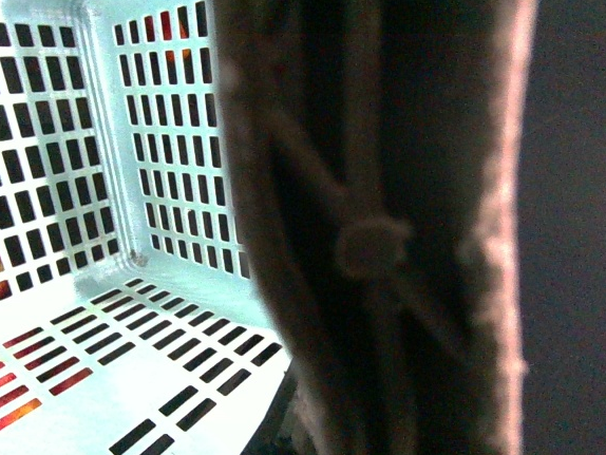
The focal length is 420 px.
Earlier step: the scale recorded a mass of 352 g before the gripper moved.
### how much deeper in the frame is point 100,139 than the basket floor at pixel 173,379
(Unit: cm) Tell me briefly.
Point 100,139 is farther by 6.3 centimetres.

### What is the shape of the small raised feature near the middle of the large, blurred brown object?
Round, like a disc.

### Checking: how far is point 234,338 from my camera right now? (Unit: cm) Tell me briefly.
Looks like 26.5 centimetres.

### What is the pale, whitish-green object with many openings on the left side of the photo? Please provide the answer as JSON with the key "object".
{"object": "plastic basket"}

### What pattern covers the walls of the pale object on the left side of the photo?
The walls are covered with rows of evenly spaced openings in a grid pattern.

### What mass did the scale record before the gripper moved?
The scale recorded a mass of 352 g.

